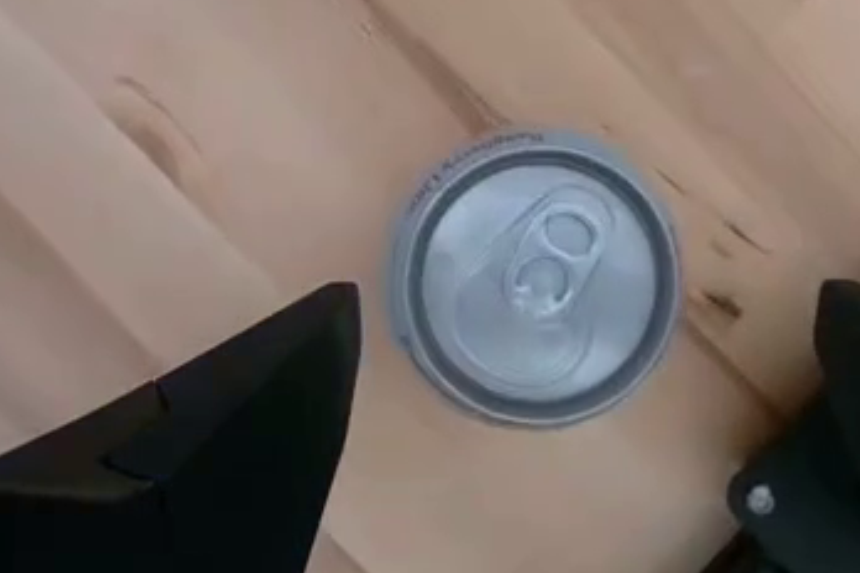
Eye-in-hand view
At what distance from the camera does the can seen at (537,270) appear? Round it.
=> roughly 14 centimeters
